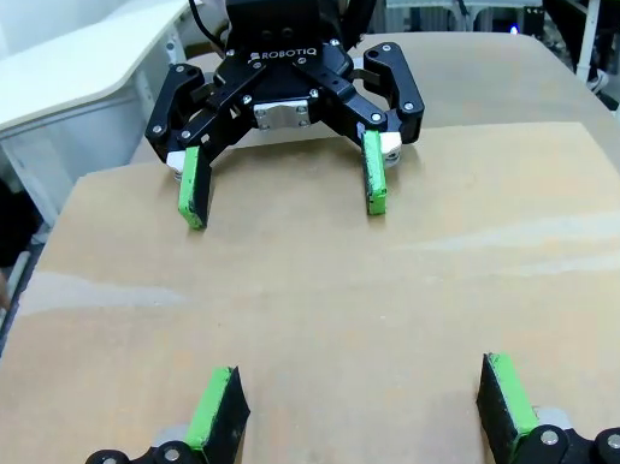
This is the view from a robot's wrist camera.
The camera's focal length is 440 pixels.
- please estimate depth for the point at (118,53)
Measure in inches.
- I'd say 31.6in.
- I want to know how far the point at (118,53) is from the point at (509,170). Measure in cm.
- Somewhere around 84.3cm.
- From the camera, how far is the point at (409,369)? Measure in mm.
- About 152mm from the camera.
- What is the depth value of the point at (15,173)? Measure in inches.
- Roughly 65.2in.
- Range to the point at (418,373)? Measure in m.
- Roughly 0.150m.
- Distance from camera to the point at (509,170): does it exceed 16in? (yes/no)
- no
